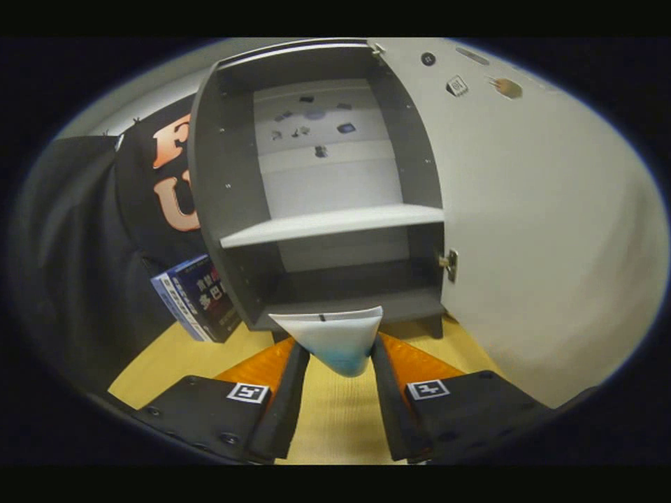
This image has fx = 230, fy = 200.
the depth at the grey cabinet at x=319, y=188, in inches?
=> Around 26.1 in
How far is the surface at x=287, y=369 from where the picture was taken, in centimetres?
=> Around 9.9 cm
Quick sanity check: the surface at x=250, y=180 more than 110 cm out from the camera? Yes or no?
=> No
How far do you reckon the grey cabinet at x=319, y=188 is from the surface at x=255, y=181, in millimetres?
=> Around 190 mm
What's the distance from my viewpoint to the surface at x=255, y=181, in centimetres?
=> Around 60.0 cm
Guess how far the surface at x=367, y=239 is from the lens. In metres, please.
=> Around 0.729 m
